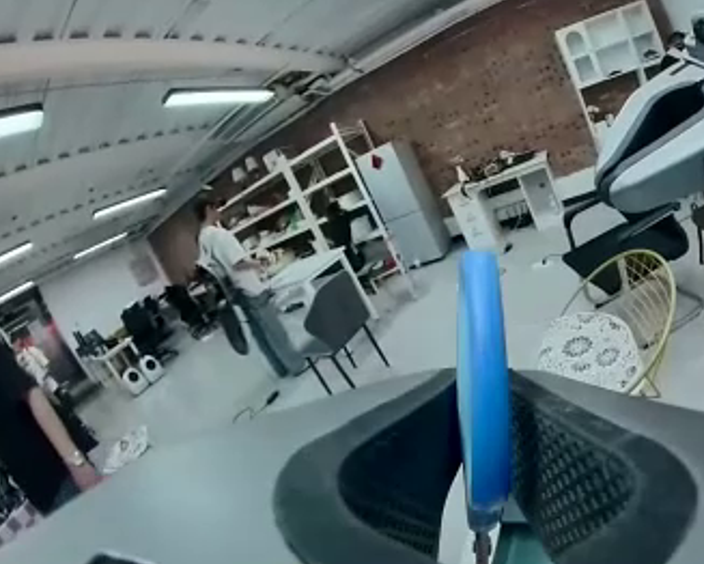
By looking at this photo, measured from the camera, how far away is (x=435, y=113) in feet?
19.21

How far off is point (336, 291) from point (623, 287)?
2454 mm

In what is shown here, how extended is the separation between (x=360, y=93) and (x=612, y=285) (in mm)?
6499

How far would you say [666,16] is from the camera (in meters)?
2.59

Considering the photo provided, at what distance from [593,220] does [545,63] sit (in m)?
3.13

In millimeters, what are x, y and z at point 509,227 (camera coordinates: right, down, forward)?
(3179, -1076, 6107)

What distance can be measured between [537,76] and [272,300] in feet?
19.15

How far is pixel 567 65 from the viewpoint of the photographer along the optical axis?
160.46 inches

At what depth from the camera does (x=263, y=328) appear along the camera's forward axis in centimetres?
464.6

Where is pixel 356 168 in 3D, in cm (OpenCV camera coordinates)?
(0.8, -218.2, 628.1)

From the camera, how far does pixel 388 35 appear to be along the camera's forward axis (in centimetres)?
556.5

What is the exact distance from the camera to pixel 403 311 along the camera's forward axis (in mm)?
5134

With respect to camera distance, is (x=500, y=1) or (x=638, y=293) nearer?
(x=638, y=293)

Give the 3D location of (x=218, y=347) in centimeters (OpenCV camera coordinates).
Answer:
(-328.4, 163.1, 850.4)

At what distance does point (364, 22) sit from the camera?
4.91 meters

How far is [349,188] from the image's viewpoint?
7281mm

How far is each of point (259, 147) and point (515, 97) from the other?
667.8 cm

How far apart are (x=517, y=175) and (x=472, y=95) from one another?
6.328 feet

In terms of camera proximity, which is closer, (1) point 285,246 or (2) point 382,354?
(2) point 382,354

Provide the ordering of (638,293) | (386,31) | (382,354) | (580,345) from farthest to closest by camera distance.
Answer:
(386,31)
(382,354)
(638,293)
(580,345)

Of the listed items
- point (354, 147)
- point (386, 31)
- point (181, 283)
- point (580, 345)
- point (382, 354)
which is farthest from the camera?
point (181, 283)

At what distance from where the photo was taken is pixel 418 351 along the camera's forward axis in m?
3.85

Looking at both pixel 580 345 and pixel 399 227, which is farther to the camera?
pixel 399 227
